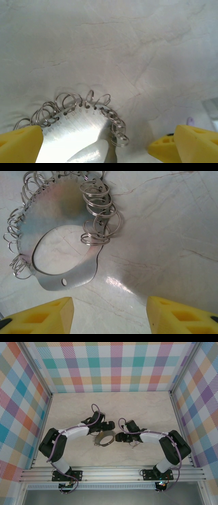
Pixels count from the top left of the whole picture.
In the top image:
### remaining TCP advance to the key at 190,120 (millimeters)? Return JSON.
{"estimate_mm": 135}

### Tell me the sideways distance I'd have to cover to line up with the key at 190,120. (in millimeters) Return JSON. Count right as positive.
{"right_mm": 165}

